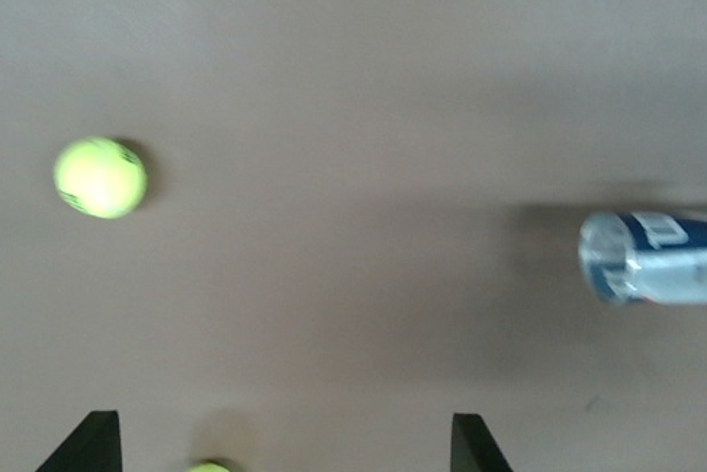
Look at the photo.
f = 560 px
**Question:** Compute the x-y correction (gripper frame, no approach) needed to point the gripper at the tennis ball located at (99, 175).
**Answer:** Left 17.4 cm; up 8.3 cm

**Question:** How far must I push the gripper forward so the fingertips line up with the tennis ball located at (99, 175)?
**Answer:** 31.0 cm

